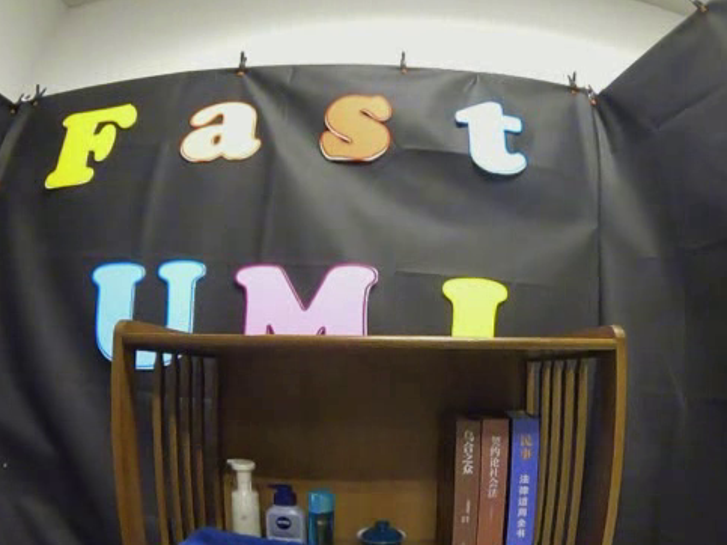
In this photo, of the surface at [211, 68] and the small blue lidded pot located at [381, 539], the more distant one is the surface at [211, 68].
Looking through the camera, the surface at [682, 223] is about 1.07 m away.
Looking at the surface at [687, 447] and the surface at [590, 179], the one further back is the surface at [590, 179].
From the viewpoint of this photo, the surface at [556, 109] is 1.51 m away.
The z-distance from the camera to the surface at [422, 450] is 0.79 m.
The distance from the camera to the surface at [277, 139] is 1.39 m.
